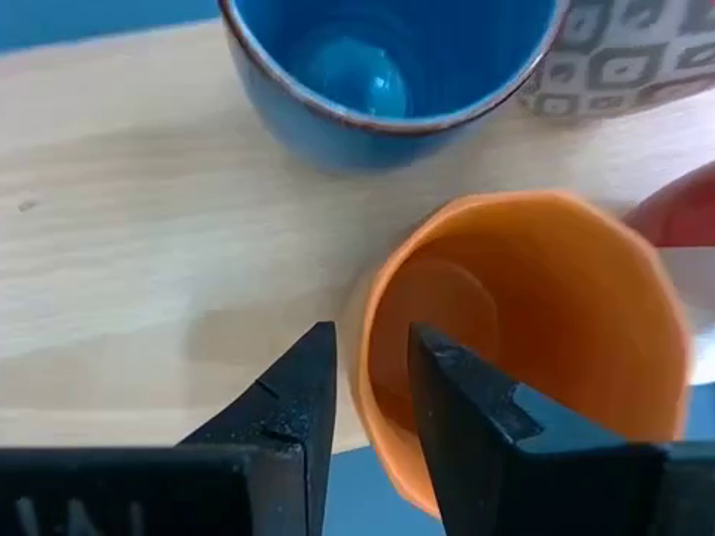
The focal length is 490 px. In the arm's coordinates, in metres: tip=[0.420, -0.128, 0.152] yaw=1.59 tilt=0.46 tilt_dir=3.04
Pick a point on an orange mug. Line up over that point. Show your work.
Orange mug: pixel (517, 343)
Going straight down, the gripper lands at: (345, 335)
Error right in the picture ≈ 0.068 m
Error up in the picture ≈ -0.002 m
Picture right, in the arm's axes = (cos(yaw), sin(yaw)) = (cos(1.59), sin(1.59)) = (-0.019, 1.000)
Picture up, in the arm's axes = (-sin(yaw), cos(yaw)) = (-1.000, -0.019)
Move = error right * picture right + error up * picture up = 0.068 * (-0.019, 1.000) + (-0.002) * (-1.000, -0.019) = (0.001, 0.068) m
Target = tip + move = (0.420, -0.128) + (0.001, 0.068) = (0.421, -0.060) m
Length of the move = sqrt(0.001^2 + 0.068^2) = 0.068 m
Lined up already (within 0.02 m)? 0.068 >= 0.02, so no
